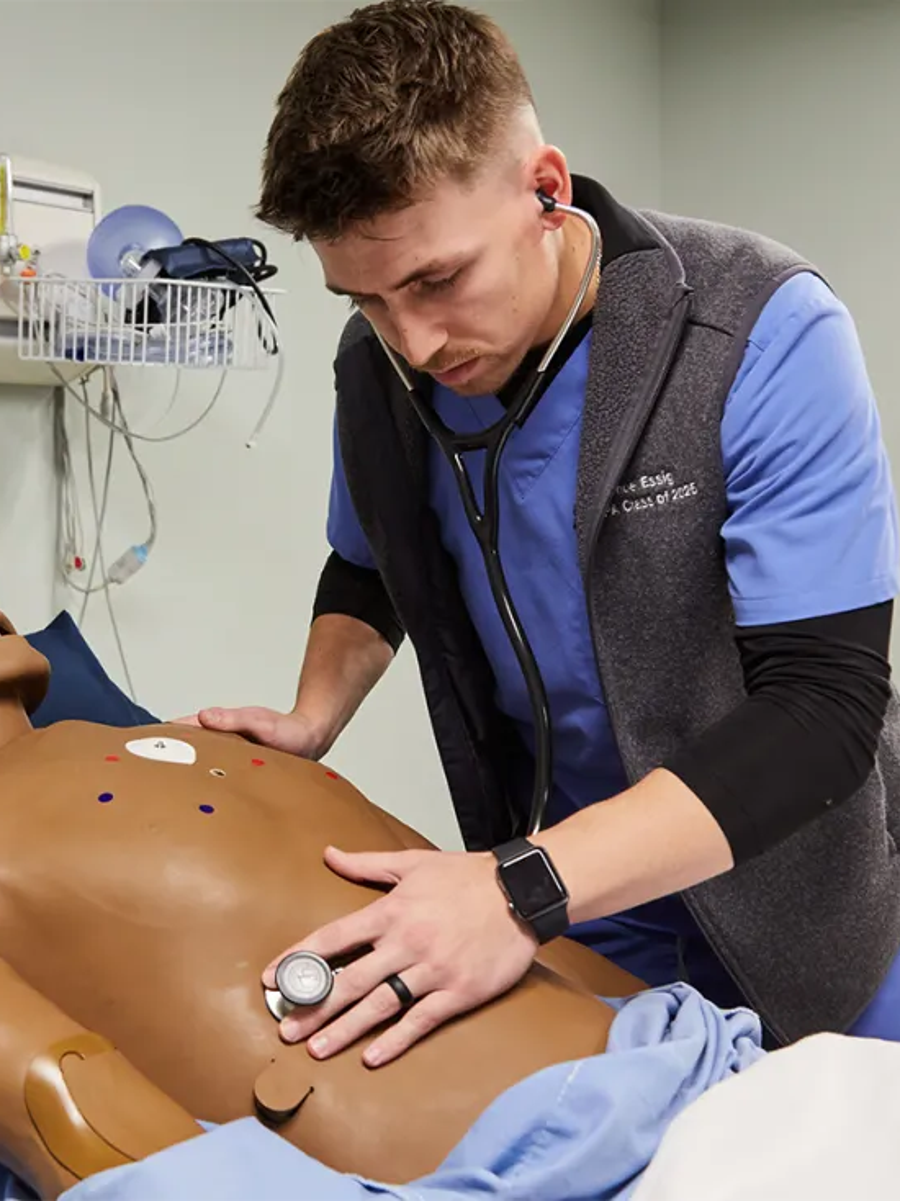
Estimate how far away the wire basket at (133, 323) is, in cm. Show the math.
Edges: (17, 318), (276, 327)
Physical span ≈ 33.4 cm
Apparent span = √((276 - 17)² + (327 - 318)²) = 259 px
Focal length ≈ 1470 px
Distance = focal length × physical span / apparent span = 1470 × 33.4 / 259 = 189.6 cm
